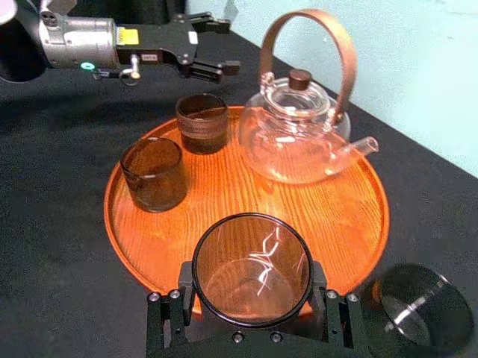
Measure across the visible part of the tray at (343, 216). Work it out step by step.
True size ≈ 32.9 cm
Opposite edges: (104, 200), (386, 199)
Size in the image = √((386 - 104)² + (200 - 199)²) = 282 px
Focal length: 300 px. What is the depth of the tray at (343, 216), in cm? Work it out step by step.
Distance from the camera = focal length · true size / size in the image = 300 · 32.9 / 282 = 35.0 cm
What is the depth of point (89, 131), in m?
0.455
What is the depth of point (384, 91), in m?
0.479
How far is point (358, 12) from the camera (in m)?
0.465
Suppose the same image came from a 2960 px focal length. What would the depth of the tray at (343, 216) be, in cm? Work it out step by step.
Distance from the camera = focal length · true size / size in the image = 2960 · 32.9 / 282 = 345.3 cm
